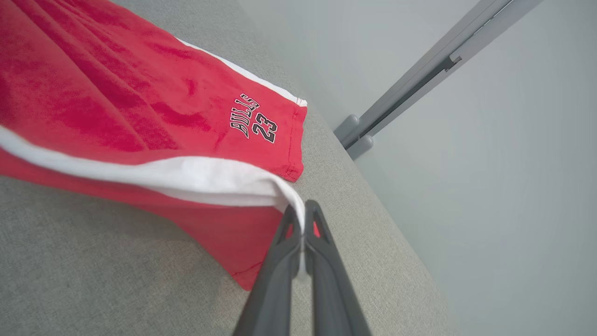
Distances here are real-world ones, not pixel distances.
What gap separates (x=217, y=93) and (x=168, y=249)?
0.170m

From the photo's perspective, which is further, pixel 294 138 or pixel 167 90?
pixel 294 138

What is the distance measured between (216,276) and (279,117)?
0.200m

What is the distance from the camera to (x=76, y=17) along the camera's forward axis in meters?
0.185

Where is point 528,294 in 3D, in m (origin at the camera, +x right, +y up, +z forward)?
(0.524, -0.243, 0.497)

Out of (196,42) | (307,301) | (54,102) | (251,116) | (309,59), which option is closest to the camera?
(54,102)

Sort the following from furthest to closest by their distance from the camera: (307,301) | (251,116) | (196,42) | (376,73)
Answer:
(376,73), (196,42), (251,116), (307,301)

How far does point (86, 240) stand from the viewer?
169 millimetres

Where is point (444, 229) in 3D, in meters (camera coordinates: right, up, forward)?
(0.379, -0.110, 0.590)

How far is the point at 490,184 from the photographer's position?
48.5cm

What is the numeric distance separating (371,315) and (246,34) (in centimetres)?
45.8

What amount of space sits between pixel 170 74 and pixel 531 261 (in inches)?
28.76

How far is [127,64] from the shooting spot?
198 millimetres

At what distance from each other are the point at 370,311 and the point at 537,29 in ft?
1.722

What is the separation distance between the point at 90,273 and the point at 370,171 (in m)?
0.654

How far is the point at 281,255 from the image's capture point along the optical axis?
0.241 ft

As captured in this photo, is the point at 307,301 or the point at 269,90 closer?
the point at 307,301

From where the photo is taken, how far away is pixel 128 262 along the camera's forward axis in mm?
174

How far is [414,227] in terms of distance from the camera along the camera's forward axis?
2.127ft

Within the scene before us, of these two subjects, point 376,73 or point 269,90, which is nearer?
point 269,90

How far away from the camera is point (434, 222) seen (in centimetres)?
60.2

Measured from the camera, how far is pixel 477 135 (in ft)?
1.550

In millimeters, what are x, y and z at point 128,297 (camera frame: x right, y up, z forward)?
(-124, -81, 165)
